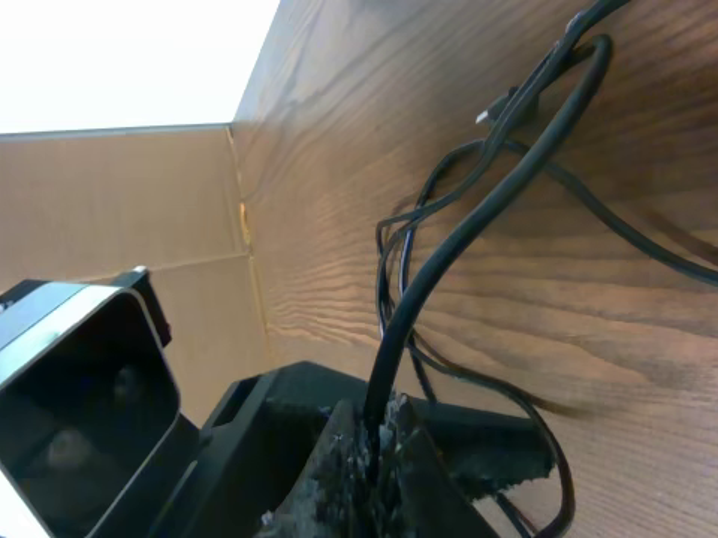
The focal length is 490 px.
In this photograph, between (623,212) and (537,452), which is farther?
(623,212)

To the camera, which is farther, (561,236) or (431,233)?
(431,233)

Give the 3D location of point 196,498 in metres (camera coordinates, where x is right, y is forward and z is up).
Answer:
(-0.041, 0.124, -0.059)

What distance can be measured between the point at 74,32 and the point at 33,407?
54.1 cm

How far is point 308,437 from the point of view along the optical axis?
146mm

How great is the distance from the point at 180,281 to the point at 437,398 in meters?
0.558

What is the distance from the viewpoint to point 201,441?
0.147 metres

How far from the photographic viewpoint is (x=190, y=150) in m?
0.779

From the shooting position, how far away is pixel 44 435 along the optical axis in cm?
9.6

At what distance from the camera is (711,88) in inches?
5.68

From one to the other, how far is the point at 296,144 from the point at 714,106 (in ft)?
1.339

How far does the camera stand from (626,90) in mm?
169

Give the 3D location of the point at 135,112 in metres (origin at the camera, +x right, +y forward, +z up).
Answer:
(-0.325, 0.703, 0.227)

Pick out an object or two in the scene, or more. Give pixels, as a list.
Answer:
- black cable (485,209)

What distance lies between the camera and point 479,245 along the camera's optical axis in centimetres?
25.7

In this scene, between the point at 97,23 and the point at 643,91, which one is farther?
the point at 97,23

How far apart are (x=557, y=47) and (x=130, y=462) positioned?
0.205 m

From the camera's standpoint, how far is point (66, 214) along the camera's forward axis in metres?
0.711
